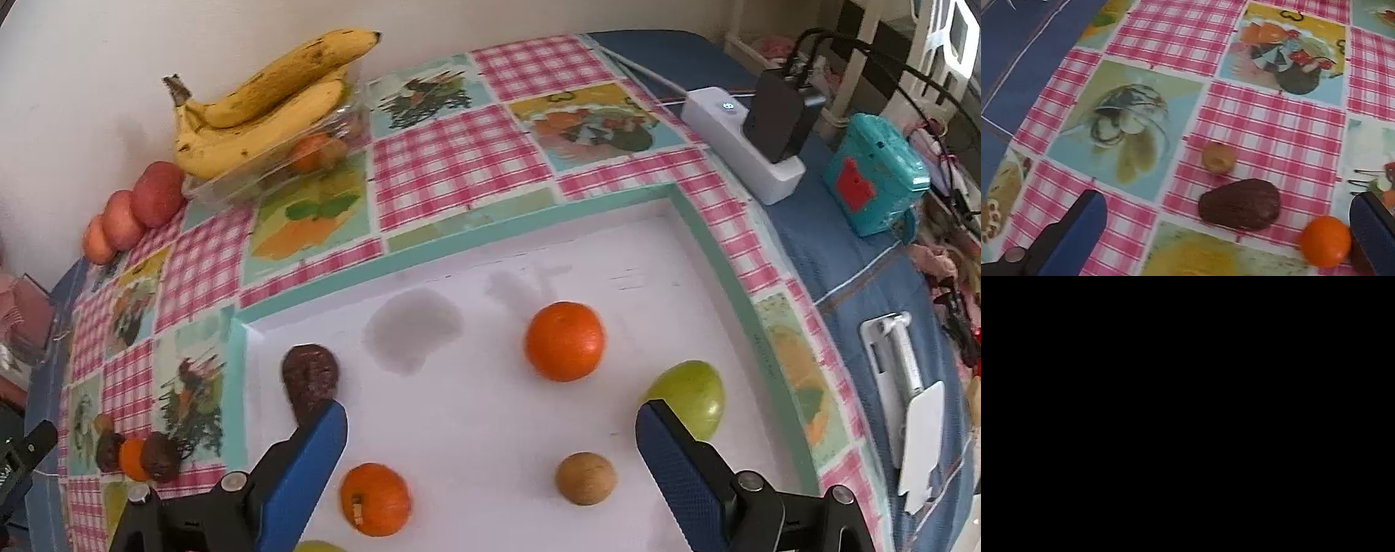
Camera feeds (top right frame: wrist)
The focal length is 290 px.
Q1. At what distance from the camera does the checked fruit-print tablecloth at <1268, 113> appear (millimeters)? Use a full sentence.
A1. The checked fruit-print tablecloth at <1268, 113> is at a depth of 249 millimeters.

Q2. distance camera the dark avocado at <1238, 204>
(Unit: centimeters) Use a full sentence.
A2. In this image, the depth of the dark avocado at <1238, 204> is roughly 18.2 centimeters.

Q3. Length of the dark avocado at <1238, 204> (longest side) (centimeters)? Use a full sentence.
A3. The longest measurement of the dark avocado at <1238, 204> is around 5.6 centimeters.

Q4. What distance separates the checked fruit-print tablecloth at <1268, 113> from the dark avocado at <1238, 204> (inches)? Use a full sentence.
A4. The straight-line distance between the checked fruit-print tablecloth at <1268, 113> and the dark avocado at <1238, 204> is 3.6 inches.

